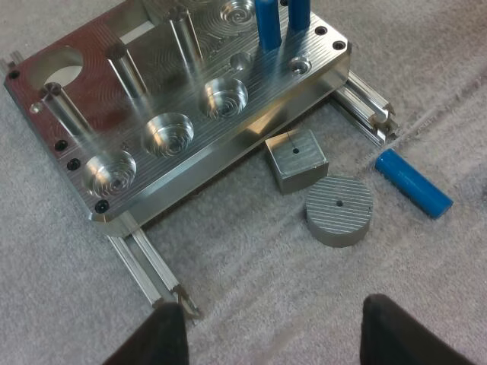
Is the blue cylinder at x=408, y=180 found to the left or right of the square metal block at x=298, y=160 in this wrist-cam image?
right
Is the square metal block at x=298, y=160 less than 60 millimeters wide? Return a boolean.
true
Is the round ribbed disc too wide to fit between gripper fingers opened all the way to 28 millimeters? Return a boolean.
true
